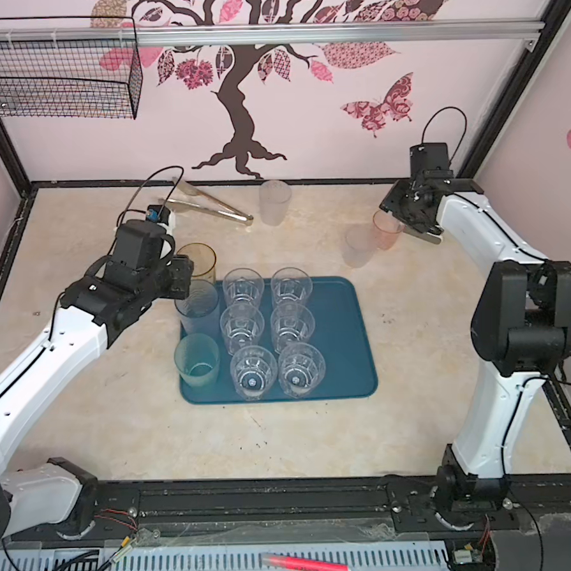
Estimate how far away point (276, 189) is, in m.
1.127
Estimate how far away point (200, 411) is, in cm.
86.3
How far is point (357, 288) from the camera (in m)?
1.031
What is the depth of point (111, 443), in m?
0.834
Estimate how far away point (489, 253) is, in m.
0.592
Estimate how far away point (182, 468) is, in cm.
80.5
